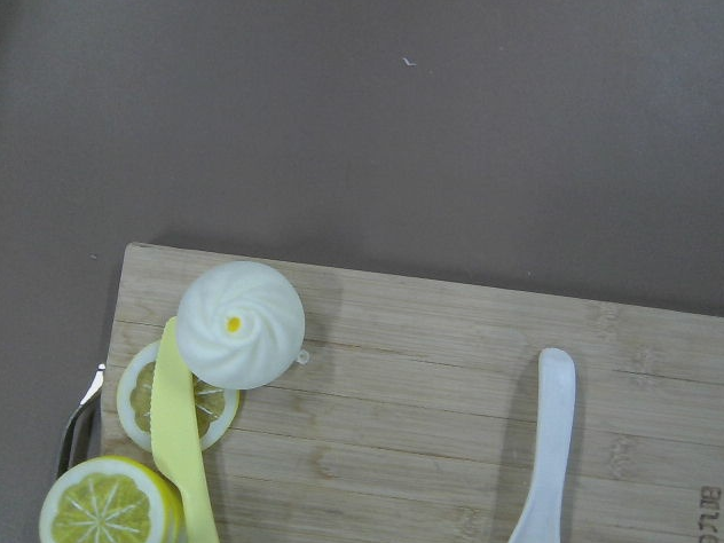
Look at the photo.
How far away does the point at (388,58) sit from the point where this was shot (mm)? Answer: 295 millimeters
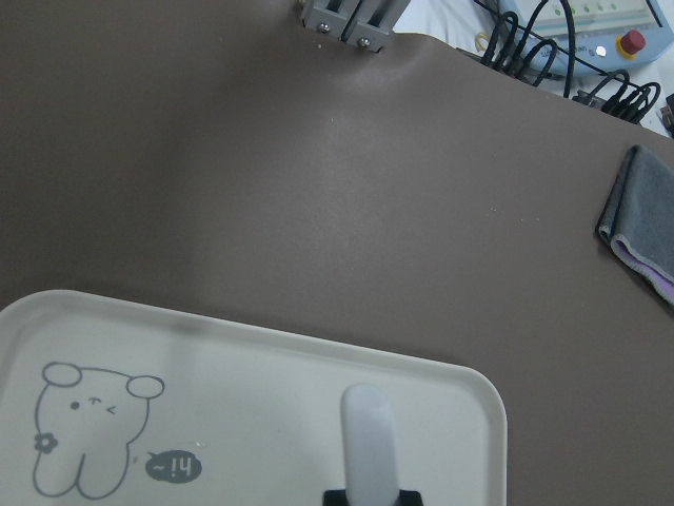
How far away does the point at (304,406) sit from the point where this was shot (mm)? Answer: 289 millimeters
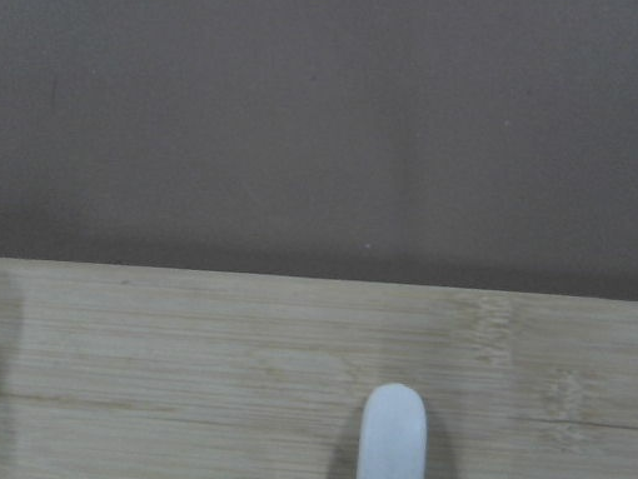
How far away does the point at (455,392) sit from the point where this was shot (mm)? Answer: 161 millimeters
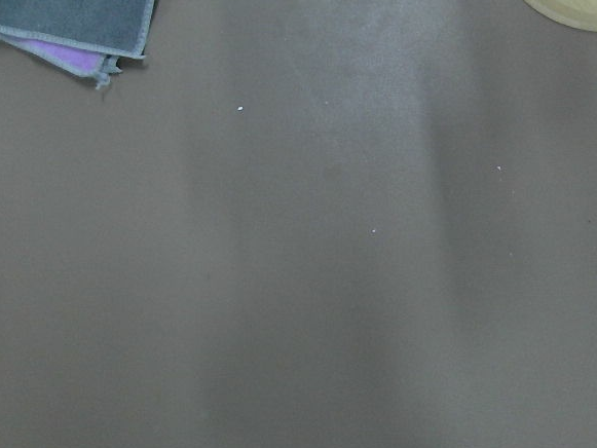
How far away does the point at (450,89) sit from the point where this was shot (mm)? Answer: 322 millimeters
